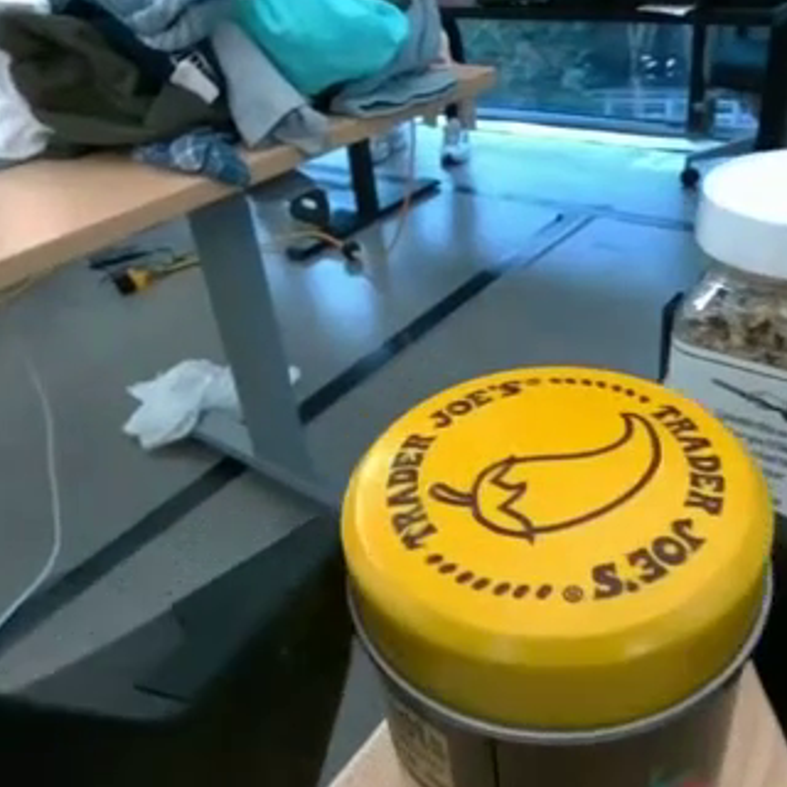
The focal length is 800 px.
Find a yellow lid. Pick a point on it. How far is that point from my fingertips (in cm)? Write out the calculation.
Where the fingertips would meet: pixel (528, 554), depth ≈ 11.0 cm
Yellow lid: pixel (559, 520), depth ≈ 8.2 cm
Ahead = object depth - fingertip depth = 8.2 - 11.0 = -2.8 cm
Right of the fingertips ≈ 0.1 cm
Down from the fingertips ≈ -0.8 cm
Distance = √(ahead² + right² + down²) = √((-2.8)² + 0.1² + (-0.8)²) = 2.9 cm
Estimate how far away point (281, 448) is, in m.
1.61
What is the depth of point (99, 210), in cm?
82.3
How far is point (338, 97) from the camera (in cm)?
103.5
